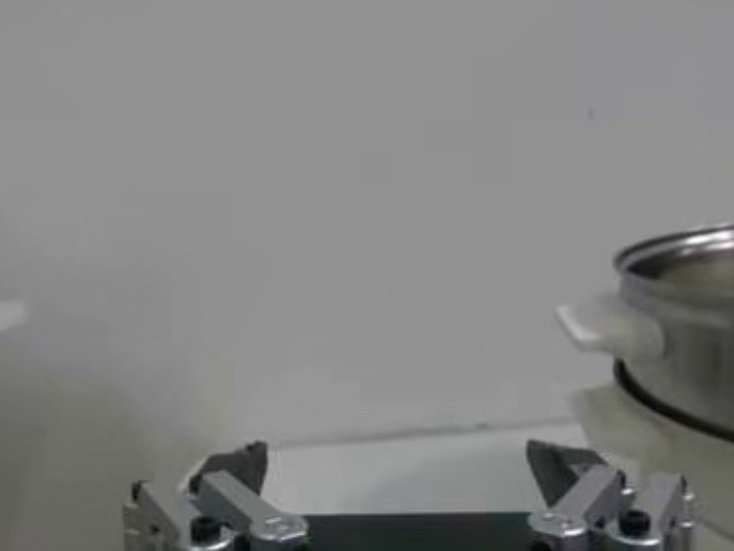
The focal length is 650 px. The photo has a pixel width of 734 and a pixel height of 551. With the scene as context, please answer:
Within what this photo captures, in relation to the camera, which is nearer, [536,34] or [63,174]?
[536,34]

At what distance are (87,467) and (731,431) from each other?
2.341ft

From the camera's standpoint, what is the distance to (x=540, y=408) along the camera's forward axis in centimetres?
72.4

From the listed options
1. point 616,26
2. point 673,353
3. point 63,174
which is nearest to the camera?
point 673,353

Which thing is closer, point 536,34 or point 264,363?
point 536,34

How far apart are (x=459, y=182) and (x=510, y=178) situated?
53 millimetres

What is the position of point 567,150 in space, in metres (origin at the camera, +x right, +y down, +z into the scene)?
(0.207, -0.128, 0.677)

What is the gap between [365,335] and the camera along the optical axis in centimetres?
72.4

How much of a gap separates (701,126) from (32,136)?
705 millimetres

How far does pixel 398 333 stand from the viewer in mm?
722

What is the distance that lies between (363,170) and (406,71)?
10.8cm

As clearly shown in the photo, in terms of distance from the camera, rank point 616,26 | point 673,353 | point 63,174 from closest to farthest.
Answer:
point 673,353 → point 616,26 → point 63,174

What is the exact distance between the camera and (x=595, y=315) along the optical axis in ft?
1.27

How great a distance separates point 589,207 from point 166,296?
0.47 meters

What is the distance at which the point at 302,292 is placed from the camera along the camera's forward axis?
720 millimetres

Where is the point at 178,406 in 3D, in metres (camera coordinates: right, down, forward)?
(-0.222, 0.154, 0.754)

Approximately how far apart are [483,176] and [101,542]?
2.101 ft

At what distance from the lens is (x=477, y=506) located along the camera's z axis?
566mm

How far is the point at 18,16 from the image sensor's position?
688 mm

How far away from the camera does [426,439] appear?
0.72m

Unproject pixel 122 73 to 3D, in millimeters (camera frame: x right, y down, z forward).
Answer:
(-258, -212, 691)

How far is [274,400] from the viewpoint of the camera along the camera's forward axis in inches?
29.32
